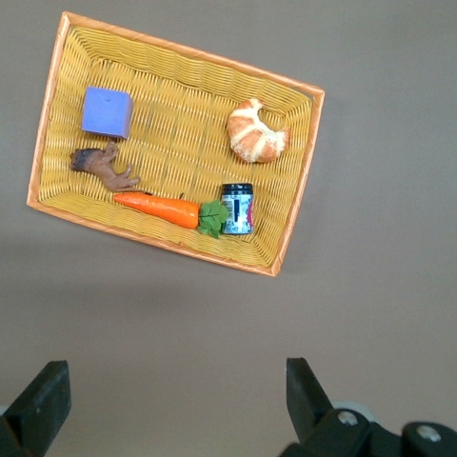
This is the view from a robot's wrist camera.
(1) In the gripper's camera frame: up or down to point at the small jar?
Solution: Up.
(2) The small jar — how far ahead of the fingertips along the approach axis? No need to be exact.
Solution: About 41 centimetres.
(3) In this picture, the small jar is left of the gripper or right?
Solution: Right.
